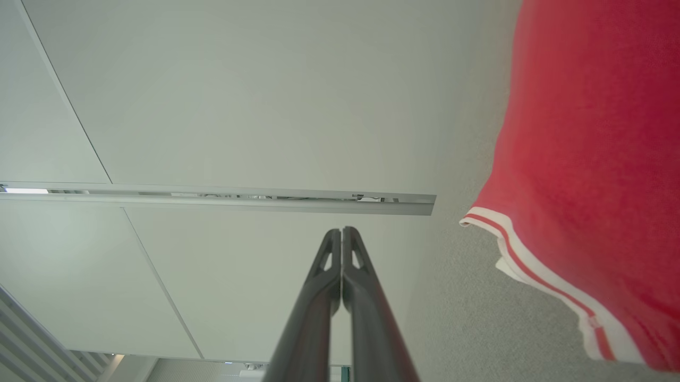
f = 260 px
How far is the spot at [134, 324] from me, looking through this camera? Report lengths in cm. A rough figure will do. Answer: around 120 cm
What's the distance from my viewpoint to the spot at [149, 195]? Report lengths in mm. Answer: around 822 mm
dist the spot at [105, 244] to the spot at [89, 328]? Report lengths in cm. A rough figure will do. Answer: around 57 cm
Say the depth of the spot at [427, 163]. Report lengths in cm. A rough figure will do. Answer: around 71 cm
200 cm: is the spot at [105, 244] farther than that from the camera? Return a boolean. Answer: false
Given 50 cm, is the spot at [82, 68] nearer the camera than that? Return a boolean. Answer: false
